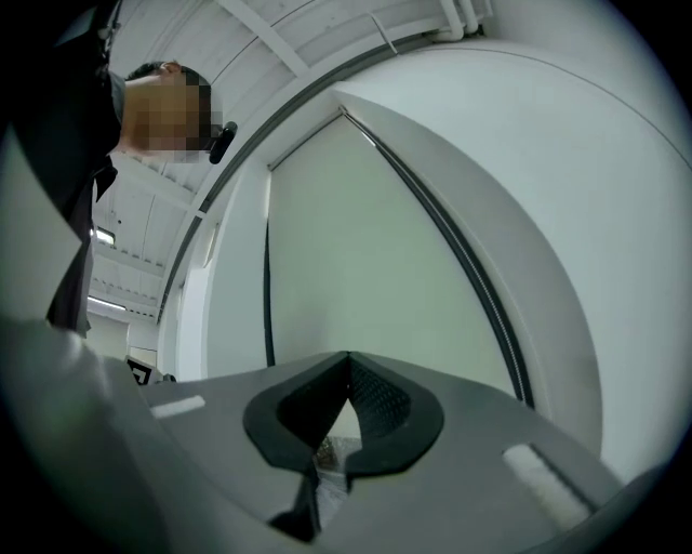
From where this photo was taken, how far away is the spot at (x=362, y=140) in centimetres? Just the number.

67.3

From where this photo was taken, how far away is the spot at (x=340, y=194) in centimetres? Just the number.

63.1

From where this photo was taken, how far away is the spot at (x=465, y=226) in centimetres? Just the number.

32.0

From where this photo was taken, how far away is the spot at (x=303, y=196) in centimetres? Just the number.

74.8

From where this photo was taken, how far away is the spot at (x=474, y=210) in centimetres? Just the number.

24.4

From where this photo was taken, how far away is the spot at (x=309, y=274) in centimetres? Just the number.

58.7

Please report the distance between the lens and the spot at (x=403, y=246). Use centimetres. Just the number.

44.9

